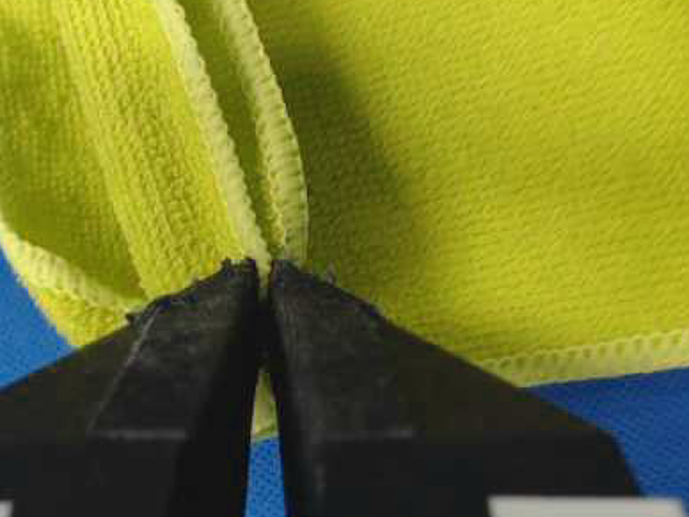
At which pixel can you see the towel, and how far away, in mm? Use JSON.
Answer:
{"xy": [480, 71], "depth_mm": 197}

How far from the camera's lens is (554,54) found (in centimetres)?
19.6

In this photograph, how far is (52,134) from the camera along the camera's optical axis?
7.60 inches

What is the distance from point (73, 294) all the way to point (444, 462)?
114 mm

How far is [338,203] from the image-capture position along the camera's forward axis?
0.19 metres

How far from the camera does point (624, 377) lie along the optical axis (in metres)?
0.20

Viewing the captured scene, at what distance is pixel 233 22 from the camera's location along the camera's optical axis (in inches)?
7.07

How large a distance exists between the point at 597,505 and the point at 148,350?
0.05 meters

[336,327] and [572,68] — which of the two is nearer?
[336,327]

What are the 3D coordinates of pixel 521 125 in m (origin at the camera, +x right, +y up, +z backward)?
(0.029, 0.022, -0.194)

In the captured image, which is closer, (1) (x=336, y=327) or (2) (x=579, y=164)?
(1) (x=336, y=327)

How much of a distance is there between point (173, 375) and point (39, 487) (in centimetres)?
2.5

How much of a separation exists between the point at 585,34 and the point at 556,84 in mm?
10

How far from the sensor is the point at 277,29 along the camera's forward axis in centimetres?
20.1

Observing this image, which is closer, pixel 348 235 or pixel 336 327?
pixel 336 327

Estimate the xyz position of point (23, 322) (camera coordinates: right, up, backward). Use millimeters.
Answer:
(-60, -12, -215)

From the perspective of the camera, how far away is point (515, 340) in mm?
187

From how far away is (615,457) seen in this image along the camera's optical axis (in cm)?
8.6
